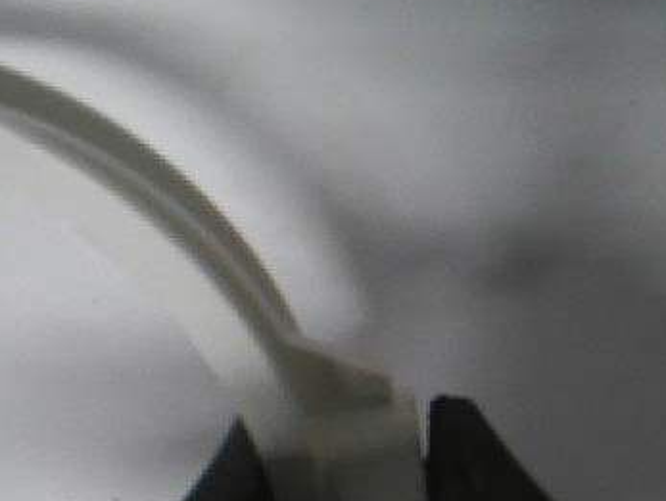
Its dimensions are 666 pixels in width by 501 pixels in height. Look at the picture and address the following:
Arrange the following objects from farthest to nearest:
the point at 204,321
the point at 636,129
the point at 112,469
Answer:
the point at 112,469, the point at 636,129, the point at 204,321

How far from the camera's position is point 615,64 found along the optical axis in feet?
0.44

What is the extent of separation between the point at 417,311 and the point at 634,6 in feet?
0.18

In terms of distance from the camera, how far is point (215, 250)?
3.95 inches

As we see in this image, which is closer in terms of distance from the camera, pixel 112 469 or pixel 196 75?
pixel 196 75

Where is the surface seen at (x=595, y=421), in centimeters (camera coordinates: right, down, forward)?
(4.1, 2.7, 14.9)

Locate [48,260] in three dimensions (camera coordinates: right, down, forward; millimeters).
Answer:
(-45, 1, 149)

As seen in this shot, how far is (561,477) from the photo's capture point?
0.15 meters

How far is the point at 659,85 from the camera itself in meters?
0.13

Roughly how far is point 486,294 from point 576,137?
2.7 centimetres

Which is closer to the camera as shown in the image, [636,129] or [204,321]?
[204,321]

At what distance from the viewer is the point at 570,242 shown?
0.14 m

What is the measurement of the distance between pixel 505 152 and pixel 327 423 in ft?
0.18

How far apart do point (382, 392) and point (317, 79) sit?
0.167 ft

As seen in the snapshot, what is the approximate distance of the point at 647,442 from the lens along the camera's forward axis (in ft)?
0.49

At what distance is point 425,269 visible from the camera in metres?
0.14

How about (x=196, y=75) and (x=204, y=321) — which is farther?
(x=196, y=75)

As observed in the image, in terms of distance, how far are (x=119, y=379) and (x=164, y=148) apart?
39 mm

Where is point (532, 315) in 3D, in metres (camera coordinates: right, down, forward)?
(0.031, 0.010, 0.145)

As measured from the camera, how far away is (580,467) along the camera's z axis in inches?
5.96

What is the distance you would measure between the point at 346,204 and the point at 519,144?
0.03 metres

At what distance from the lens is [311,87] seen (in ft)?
0.45

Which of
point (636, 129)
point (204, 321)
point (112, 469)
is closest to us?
point (204, 321)
